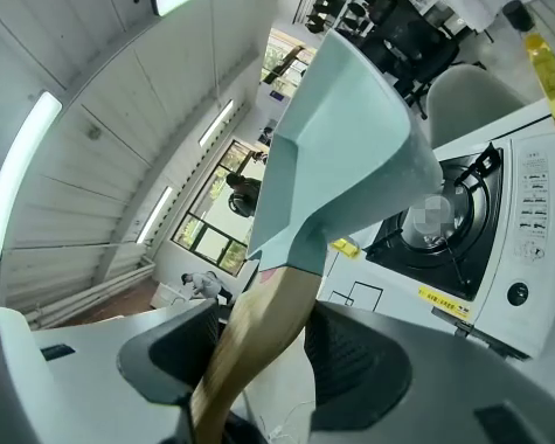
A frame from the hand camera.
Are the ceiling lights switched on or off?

They are switched on.

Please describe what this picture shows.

A gripper holds a pale blue-green utensil with a wooden handle near a gas stove, in a large room with people and office chairs in the background.

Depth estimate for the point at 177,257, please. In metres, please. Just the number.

4.11

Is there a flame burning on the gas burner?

No, there is no visible flame.

